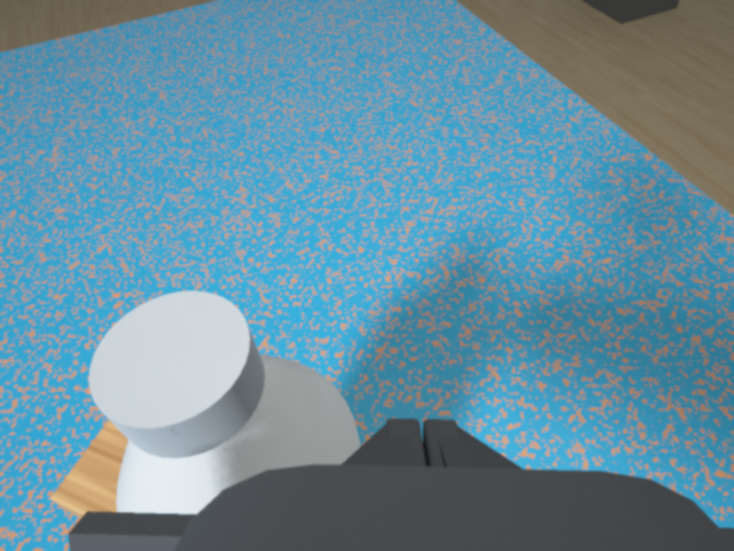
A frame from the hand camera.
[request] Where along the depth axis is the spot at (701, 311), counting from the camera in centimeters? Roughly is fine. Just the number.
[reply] 29
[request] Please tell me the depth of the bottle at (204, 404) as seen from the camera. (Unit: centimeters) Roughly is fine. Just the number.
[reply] 9
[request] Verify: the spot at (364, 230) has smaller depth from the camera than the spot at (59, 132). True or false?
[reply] true
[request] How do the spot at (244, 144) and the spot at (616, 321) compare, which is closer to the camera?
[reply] spot at (616, 321)
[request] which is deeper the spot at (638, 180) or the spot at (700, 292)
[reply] spot at (638, 180)
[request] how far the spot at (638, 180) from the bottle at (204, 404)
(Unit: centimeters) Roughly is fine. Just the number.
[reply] 36
